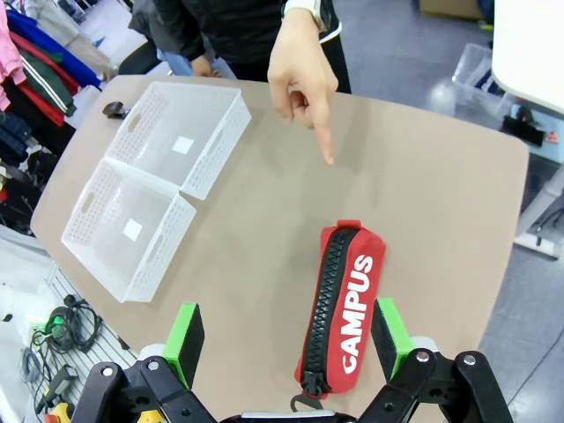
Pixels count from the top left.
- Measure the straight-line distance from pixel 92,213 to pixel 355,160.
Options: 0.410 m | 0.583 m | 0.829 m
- 0.583 m
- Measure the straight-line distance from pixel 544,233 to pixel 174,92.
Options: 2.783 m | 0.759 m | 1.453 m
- 1.453 m
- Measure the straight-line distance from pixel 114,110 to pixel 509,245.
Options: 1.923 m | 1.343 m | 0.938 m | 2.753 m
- 0.938 m
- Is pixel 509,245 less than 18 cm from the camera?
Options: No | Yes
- No
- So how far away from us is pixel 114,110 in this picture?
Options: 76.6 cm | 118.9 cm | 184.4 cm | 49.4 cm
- 76.6 cm
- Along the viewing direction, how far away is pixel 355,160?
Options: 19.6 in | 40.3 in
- 19.6 in
